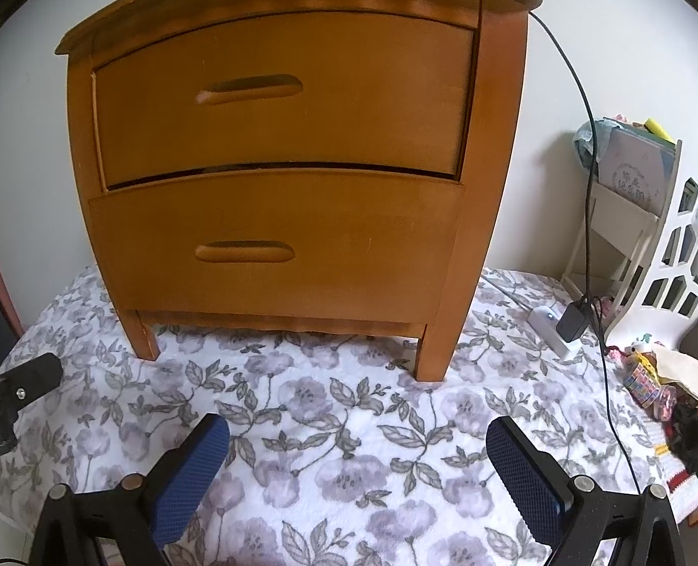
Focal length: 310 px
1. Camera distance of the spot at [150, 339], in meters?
around 0.384 meters
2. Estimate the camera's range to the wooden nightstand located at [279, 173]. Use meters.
around 0.260 meters
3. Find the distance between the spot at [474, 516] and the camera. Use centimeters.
around 23.4 centimeters
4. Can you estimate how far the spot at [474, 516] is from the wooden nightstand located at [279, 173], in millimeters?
around 392 millimeters
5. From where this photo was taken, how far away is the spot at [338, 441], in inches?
around 12.4 inches
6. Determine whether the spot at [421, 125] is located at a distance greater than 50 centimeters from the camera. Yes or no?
no
